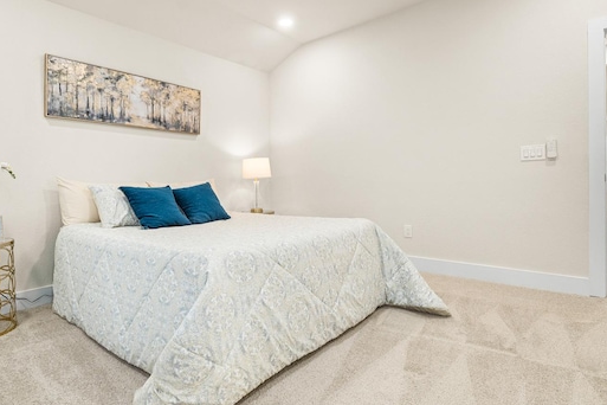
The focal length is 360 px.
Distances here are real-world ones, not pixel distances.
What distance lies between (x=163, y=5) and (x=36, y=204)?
197cm

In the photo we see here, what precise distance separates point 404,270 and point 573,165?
62.1 inches

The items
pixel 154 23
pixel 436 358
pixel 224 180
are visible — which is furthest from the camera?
pixel 224 180

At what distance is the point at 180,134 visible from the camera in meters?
3.54

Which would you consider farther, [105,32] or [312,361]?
[105,32]

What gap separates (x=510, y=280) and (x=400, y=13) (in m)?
2.66

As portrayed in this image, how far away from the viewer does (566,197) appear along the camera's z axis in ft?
9.44

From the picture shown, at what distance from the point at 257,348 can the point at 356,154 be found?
2.78 metres

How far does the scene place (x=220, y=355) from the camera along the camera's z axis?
135 cm

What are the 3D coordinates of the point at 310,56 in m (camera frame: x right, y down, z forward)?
(0.07, -1.73, 4.20)

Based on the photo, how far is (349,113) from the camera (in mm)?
3948

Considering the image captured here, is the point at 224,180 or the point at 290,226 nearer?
the point at 290,226

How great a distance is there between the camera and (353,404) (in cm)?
143

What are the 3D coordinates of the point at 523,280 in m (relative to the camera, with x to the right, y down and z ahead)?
(1.78, 0.63, 3.06)

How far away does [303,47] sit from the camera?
168 inches

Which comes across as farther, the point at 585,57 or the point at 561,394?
the point at 585,57

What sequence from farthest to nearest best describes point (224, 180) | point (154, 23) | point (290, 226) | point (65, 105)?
point (224, 180) > point (154, 23) > point (65, 105) > point (290, 226)

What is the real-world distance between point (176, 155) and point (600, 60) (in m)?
3.55

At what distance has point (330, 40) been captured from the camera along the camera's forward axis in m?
4.04

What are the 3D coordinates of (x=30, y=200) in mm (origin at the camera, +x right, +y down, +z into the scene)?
(-2040, -13, 2518)

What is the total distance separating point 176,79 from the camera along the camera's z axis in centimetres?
350

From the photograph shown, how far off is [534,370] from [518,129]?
201 centimetres

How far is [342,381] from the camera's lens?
5.22 feet
